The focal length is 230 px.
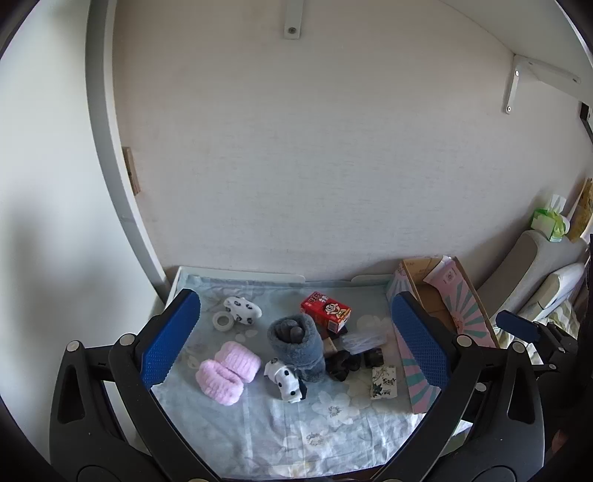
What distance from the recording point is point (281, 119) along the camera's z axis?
257 mm

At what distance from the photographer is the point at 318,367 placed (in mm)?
290

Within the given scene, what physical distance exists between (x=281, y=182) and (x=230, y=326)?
0.886 ft

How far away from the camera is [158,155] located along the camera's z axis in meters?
0.276

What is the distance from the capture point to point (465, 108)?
0.242 meters

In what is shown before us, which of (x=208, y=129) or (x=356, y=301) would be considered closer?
(x=208, y=129)

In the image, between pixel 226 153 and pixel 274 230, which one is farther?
pixel 274 230

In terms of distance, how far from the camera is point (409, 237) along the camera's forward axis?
415 millimetres

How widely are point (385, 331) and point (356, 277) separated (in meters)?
0.131

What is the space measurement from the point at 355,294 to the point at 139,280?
0.434 m

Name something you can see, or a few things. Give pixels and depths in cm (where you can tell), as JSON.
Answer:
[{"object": "gray fuzzy roll", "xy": [296, 345], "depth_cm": 27.8}, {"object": "red carton", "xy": [326, 309], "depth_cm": 39.7}, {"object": "tabletop", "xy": [259, 437]}]

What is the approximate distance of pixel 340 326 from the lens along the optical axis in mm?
381

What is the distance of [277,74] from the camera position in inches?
8.81

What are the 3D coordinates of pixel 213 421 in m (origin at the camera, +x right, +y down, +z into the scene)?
(-0.128, 0.283, 0.239)

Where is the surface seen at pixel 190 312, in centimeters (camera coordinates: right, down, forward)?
(-5.1, 3.8, 9.6)

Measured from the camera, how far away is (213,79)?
0.721ft

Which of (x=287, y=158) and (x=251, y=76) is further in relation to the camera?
(x=287, y=158)

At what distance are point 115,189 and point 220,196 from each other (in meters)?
0.169
